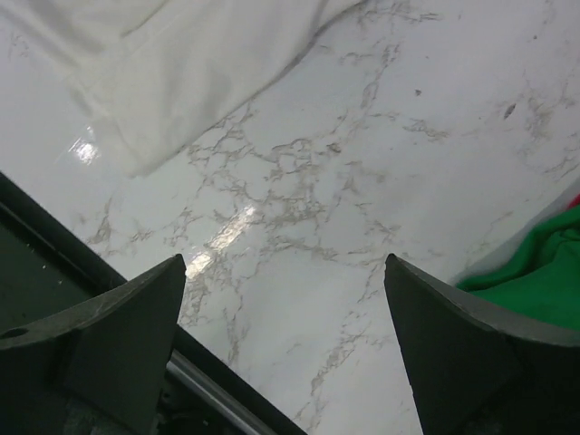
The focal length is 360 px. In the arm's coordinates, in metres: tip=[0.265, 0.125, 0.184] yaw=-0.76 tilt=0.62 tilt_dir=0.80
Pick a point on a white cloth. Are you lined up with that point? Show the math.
White cloth: at (156, 70)
Where the gripper would land if it went straight down: (282, 194)
Offset right in the image ≈ -0.101 m
Offset up in the image ≈ 0.104 m
Image right, in the arm's axes = (cos(yaw), sin(yaw)) = (cos(-0.76), sin(-0.76)) = (0.725, -0.689)
Image up, in the arm's axes = (-sin(yaw), cos(yaw)) = (0.689, 0.725)
Move = offset right × image right + offset up × image up = -0.101 × (0.725, -0.689) + 0.104 × (0.689, 0.725) = (-0.002, 0.145) m
New position = tip + move = (0.265, 0.125) + (-0.002, 0.145) = (0.263, 0.270) m
Distance to move = √((-0.002)² + 0.145²) = 0.145 m
Lined up (within 0.02 m)? 0.145 ≥ 0.02, so no
